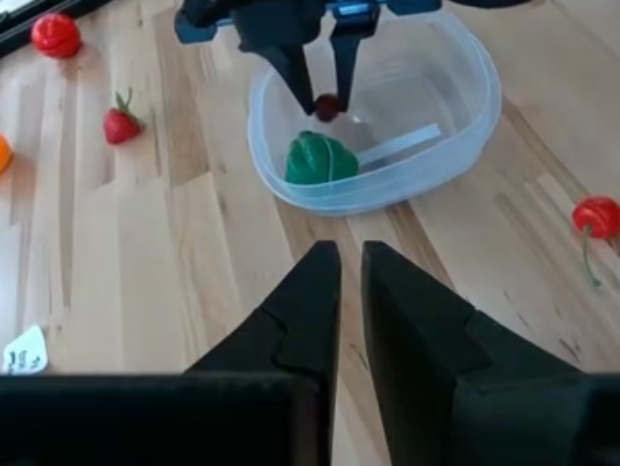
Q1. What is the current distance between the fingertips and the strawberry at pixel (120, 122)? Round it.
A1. 17 in

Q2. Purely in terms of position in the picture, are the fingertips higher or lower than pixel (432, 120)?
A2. lower

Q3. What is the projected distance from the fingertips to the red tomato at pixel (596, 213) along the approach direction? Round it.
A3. 7 in

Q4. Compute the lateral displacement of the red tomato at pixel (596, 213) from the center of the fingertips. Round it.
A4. 6 in to the right

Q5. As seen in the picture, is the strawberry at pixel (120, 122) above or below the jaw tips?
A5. above

